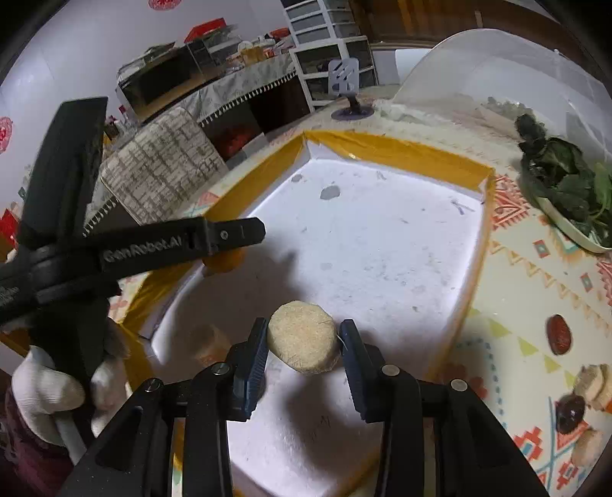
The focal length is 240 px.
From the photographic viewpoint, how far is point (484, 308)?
0.130m

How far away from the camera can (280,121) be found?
4.831 ft

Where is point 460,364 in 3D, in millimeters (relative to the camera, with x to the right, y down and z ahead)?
(102, 65, 117)

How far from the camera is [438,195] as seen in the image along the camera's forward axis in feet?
0.637

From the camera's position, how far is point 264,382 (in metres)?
0.147

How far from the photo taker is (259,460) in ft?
0.374

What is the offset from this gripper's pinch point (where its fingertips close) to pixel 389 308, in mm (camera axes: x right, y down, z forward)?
(59, -6, 23)

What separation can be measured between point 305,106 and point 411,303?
5.268 feet

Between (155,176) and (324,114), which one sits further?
(155,176)

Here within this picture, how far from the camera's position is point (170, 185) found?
0.723 meters

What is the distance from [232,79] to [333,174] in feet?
3.806

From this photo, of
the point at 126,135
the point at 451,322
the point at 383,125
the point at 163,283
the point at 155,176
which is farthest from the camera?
the point at 126,135

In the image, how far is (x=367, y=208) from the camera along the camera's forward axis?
213 mm

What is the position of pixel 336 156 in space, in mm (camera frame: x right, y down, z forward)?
(42, -132, 266)

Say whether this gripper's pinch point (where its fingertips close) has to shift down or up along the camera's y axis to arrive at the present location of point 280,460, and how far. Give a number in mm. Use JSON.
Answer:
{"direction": "down", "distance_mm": 90}

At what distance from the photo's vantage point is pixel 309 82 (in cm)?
115.9

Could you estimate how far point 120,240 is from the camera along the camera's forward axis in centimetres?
6.5

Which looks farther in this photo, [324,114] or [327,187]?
[324,114]

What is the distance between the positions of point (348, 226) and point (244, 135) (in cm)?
140.0

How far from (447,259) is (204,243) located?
0.167m

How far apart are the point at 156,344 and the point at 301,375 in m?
0.153

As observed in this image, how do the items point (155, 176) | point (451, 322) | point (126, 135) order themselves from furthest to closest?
point (126, 135)
point (155, 176)
point (451, 322)

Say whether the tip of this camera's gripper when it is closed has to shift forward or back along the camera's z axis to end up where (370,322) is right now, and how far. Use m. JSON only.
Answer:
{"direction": "forward", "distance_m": 0.022}

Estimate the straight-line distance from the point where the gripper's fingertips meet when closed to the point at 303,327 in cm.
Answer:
1.2

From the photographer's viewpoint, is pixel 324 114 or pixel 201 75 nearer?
pixel 324 114

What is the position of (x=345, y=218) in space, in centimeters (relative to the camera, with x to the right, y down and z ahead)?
(4.0, -4.2, 21.3)

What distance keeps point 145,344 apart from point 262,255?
15.3 centimetres
